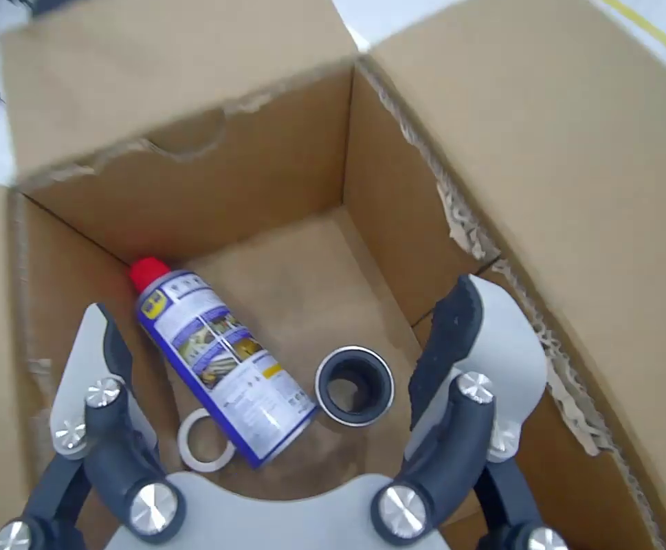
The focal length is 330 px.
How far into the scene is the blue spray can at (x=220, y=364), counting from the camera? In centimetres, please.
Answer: 22.0
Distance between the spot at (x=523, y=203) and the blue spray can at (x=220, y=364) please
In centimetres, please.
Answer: 20.0
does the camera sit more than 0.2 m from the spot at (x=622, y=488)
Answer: no
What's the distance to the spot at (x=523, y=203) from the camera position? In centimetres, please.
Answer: 15.7
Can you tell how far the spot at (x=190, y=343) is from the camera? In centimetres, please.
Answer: 22.5
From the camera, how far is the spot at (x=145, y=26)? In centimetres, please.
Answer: 19.9
